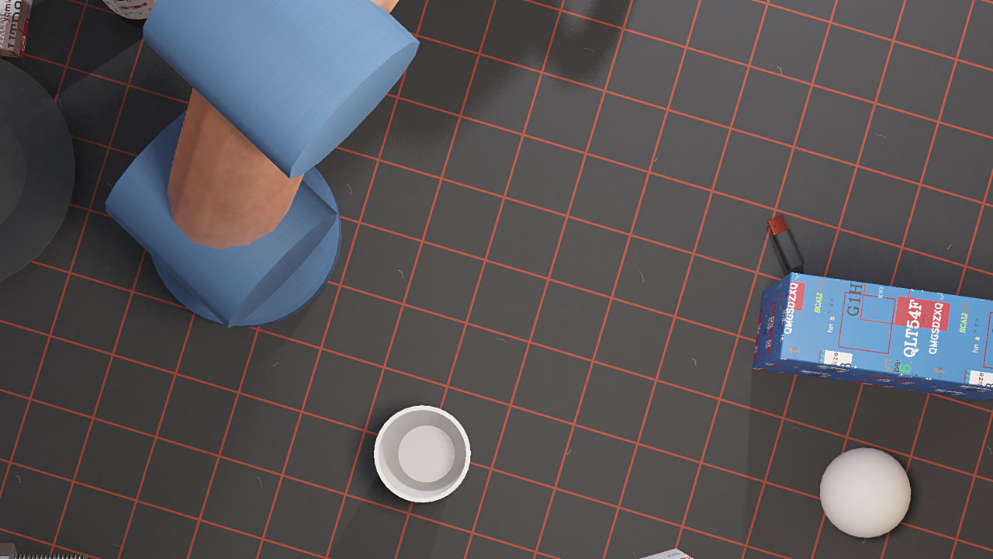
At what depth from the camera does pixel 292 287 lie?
5.972ft

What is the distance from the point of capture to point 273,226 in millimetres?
1629

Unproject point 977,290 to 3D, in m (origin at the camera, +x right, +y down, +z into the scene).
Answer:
(0.366, 0.009, 1.850)

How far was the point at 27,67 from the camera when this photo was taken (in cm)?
186.9

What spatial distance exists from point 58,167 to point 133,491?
0.827 ft

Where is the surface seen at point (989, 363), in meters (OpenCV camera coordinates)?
(0.334, 0.057, 1.647)

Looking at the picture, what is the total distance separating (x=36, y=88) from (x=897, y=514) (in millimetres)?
721

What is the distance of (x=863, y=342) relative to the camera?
1649mm

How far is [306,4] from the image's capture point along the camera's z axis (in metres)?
1.371

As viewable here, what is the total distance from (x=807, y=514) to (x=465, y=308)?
0.301m

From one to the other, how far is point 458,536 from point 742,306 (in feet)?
0.909

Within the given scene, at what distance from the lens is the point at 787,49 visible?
1.865 meters

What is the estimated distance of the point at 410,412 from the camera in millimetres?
1768

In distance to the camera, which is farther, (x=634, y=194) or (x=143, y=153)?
(x=634, y=194)

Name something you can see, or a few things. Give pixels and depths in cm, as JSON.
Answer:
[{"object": "cup", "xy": [422, 453], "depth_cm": 184.1}, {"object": "plug", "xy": [785, 243], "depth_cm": 184.4}]

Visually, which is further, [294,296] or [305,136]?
[294,296]

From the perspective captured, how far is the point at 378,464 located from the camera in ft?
5.779

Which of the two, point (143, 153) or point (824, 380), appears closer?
point (143, 153)
